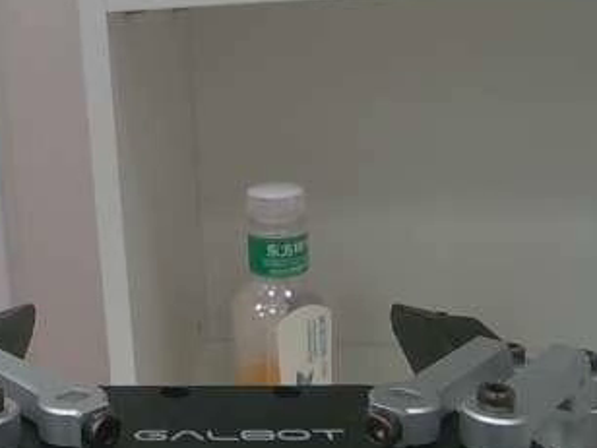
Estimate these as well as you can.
Report the point-to-point distance between the spot at (x=30, y=101) and the spot at (x=479, y=26).
a. 743 millimetres
b. 250 millimetres
c. 431 millimetres
d. 1280 millimetres
c
quick q: the spot at (x=479, y=26) under 1000 millimetres from the cam?
a. Yes
b. No
a
The spot at (x=373, y=315) closer than 390 millimetres to the lens?
a. No
b. Yes
a
What depth would a depth sensor at the camera report for the spot at (x=365, y=78)?
a. 1014 millimetres
b. 695 millimetres
b
Find the depth of the spot at (x=320, y=121).
a. 709 millimetres
b. 386 millimetres
a
Measure the straight-line distance from the spot at (x=570, y=224) to the spot at (x=373, y=315).
a. 132 millimetres
b. 193 millimetres
b
Estimate the distance from the camera to the spot at (x=570, y=224).
a. 719 millimetres
b. 1221 millimetres
a
